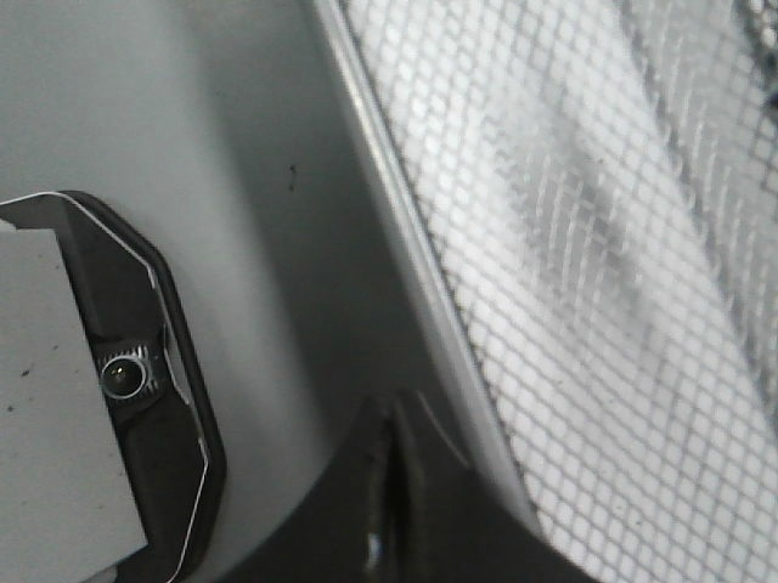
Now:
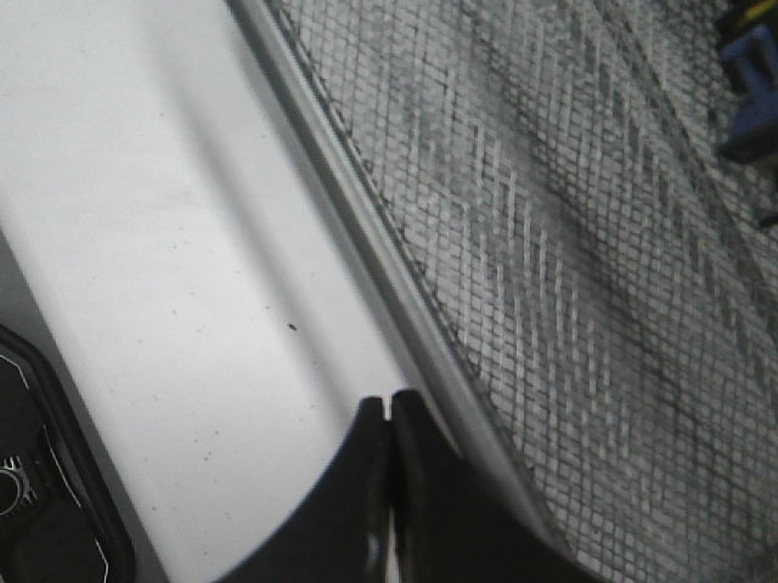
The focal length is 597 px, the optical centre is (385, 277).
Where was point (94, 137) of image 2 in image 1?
out of view
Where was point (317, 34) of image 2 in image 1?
out of view
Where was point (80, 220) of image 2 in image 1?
[435, 41]
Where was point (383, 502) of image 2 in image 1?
on the gripper
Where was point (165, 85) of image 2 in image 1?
out of view
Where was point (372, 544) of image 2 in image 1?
on the gripper
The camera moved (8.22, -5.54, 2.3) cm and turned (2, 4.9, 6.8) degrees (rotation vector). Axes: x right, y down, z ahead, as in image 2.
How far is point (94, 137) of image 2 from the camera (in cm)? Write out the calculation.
Same point in image 1: out of view, so can't triangulate
Depth ≈ 18.8 cm
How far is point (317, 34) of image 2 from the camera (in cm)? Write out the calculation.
Same point in image 1: out of view, so can't triangulate
Depth ≈ 21.0 cm
